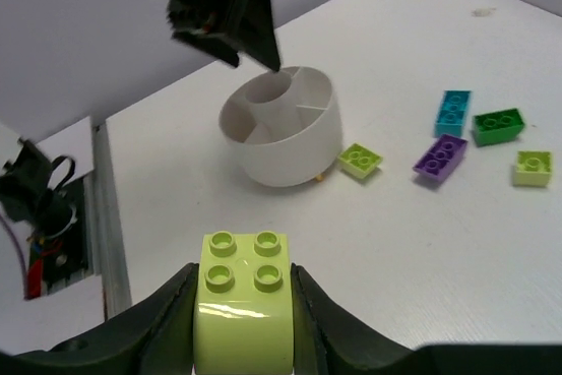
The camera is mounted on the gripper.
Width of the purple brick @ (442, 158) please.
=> about 0.037 m
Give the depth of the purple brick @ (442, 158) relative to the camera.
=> about 0.464 m
